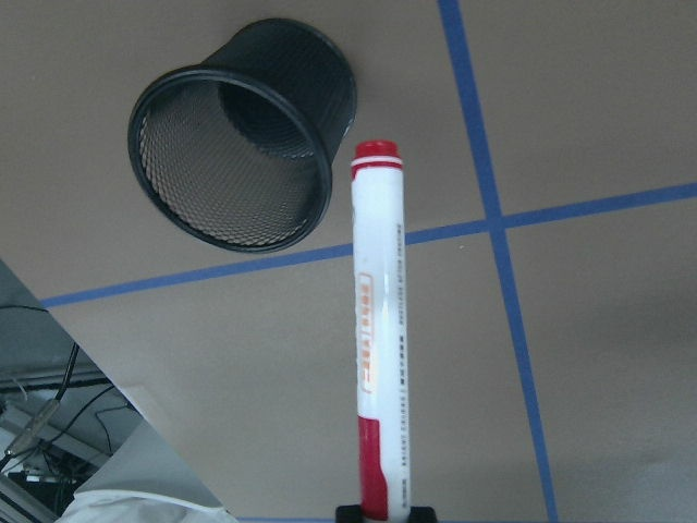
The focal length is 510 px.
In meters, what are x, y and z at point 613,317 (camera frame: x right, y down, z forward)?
(0.192, 0.039, 0.366)

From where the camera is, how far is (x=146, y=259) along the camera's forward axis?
16.48 inches

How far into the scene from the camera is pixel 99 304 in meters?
0.465

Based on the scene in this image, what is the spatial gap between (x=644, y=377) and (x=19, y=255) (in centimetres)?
53.3

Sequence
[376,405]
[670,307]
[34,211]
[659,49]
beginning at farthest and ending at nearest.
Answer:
1. [34,211]
2. [670,307]
3. [659,49]
4. [376,405]

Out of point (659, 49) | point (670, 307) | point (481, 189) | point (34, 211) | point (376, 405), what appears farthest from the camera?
point (34, 211)

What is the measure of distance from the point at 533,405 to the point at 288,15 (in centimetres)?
36.6

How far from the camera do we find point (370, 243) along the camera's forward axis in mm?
137

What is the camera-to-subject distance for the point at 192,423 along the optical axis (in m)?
0.565

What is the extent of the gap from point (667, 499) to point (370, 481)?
1.632 feet

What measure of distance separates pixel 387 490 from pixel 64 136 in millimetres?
343

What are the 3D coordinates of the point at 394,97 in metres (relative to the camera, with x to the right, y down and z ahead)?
(0.027, -0.097, 0.296)

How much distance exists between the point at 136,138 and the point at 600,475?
0.501 m

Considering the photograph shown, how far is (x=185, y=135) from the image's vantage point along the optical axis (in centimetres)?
27.1

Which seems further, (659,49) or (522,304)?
(522,304)

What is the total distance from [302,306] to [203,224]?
172 millimetres

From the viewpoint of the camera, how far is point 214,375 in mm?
502

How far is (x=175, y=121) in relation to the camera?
25.7 cm

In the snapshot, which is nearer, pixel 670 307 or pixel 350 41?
pixel 350 41

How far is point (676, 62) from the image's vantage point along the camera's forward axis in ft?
0.842

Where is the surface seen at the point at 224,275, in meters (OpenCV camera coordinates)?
(-0.101, 0.009, 0.414)

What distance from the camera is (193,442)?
1.942 feet
